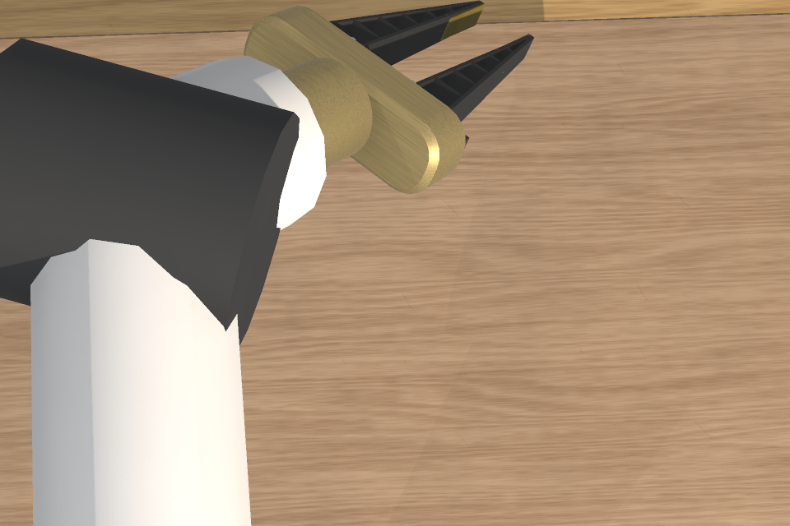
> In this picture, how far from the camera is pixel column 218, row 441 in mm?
444 millimeters.
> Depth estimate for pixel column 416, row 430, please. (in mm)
970 millimeters.
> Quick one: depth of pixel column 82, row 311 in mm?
446 millimeters.
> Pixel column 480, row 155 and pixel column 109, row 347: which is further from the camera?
Pixel column 480, row 155.
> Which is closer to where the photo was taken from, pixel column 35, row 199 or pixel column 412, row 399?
Pixel column 35, row 199.
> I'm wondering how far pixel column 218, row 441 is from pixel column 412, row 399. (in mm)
536 millimeters.
